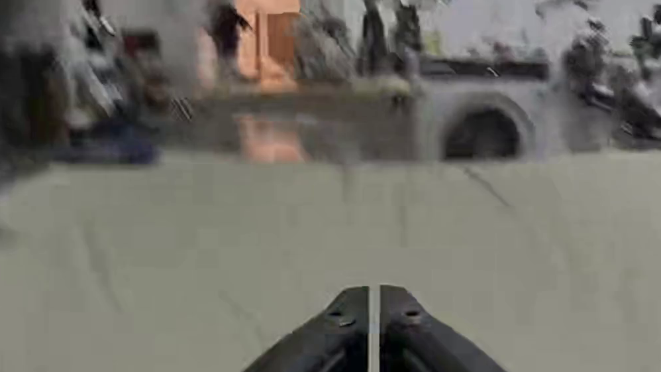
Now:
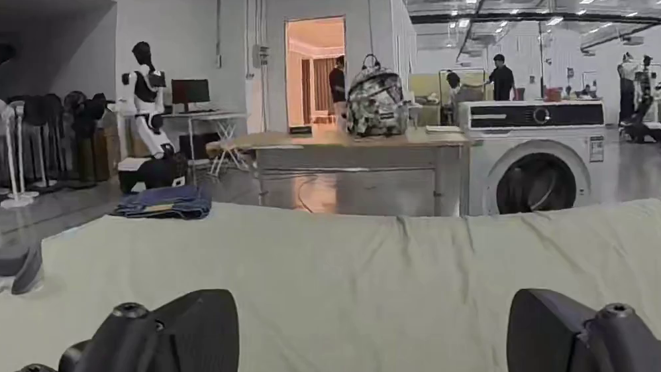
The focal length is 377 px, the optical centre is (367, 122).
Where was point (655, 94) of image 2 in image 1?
[606, 60]
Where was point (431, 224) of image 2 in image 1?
[373, 169]
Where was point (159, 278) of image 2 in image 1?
[110, 227]
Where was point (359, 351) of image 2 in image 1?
[300, 289]
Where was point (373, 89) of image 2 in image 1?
[322, 39]
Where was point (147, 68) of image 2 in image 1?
[96, 20]
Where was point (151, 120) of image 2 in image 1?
[101, 74]
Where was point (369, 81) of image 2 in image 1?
[318, 31]
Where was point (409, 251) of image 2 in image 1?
[350, 194]
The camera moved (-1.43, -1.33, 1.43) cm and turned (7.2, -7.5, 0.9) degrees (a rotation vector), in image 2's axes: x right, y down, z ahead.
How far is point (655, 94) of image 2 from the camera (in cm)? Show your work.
In image 1: (606, 60)
Lens distortion: too large to triangulate
Estimated depth ~ 546.8 cm
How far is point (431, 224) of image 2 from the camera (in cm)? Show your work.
In image 1: (373, 169)
Lens distortion: small
Without the rotation = (373, 169) rotated by (-7.2, 7.5, -0.9) degrees = (425, 219)
Parallax in x = 425 - 431 = -6 px, too small to triangulate
Estimated depth ~ 91.1 cm
